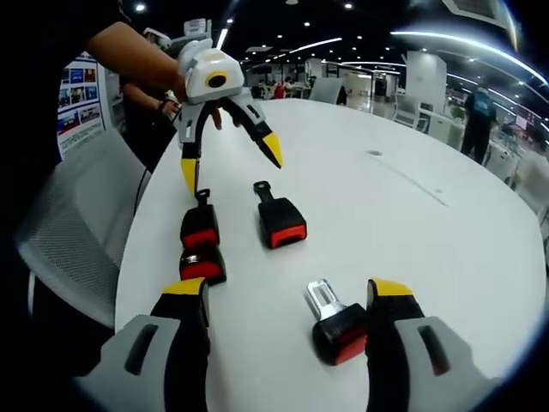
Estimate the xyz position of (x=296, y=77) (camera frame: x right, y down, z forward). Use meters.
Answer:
(0.542, -4.225, 5.099)

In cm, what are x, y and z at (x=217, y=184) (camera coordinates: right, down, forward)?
(-13.1, -3.8, 36.1)

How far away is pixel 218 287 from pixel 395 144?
0.673m

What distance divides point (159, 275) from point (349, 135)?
2.199 ft

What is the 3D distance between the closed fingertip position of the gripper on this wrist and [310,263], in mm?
83

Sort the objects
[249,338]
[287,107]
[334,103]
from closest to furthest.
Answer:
[249,338] → [287,107] → [334,103]

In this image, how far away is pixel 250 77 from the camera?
519.7 cm

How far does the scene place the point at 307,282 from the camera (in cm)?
18.1

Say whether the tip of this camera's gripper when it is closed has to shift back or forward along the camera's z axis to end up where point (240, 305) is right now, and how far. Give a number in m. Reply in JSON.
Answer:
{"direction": "forward", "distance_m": 0.036}

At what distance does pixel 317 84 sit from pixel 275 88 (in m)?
3.166

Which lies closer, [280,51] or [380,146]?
[380,146]

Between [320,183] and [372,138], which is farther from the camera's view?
[372,138]

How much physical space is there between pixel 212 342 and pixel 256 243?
0.137 meters

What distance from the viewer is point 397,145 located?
53.6 cm

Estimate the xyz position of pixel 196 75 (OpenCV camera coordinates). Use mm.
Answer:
(-97, -146, 153)

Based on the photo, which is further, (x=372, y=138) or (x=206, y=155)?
(x=372, y=138)

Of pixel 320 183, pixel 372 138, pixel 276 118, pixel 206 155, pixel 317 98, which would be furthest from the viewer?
pixel 317 98

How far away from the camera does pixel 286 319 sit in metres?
0.148

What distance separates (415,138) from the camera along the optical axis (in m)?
0.638

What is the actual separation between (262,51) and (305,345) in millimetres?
7492

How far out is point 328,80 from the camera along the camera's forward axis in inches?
58.24

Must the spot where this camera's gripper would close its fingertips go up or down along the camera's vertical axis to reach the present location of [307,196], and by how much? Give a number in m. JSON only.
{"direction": "up", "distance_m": 0.072}

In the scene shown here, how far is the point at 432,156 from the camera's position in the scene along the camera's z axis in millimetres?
474

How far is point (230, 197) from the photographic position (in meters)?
0.317

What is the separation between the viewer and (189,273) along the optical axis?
0.545 feet

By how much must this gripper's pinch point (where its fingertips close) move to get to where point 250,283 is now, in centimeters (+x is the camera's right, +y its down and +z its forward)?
(-3.7, 2.7, 5.7)

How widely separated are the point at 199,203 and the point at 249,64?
723.3 cm
